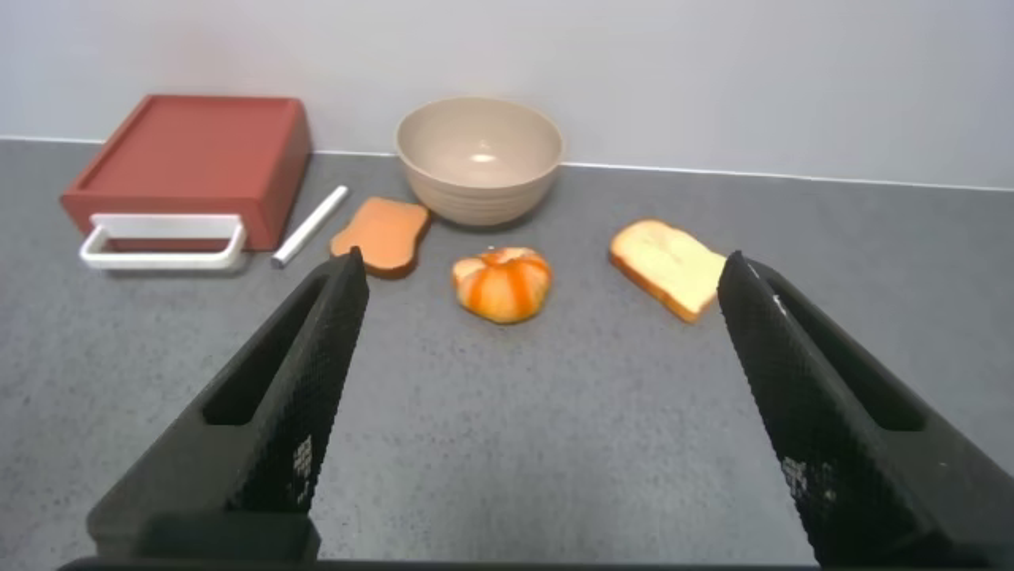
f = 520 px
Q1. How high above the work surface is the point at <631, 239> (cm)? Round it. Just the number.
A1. 2

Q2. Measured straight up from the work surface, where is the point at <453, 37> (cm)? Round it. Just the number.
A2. 16

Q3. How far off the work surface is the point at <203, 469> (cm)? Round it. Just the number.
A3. 35

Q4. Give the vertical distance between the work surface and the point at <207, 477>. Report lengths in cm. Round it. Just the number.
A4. 35

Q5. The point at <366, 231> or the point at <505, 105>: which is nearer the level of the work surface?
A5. point at <366, 231>

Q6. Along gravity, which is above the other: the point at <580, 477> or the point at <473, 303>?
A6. point at <473, 303>

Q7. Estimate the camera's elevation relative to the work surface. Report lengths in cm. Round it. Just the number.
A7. 41

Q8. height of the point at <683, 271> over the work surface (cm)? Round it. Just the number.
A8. 2

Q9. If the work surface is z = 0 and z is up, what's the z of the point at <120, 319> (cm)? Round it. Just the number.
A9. 0

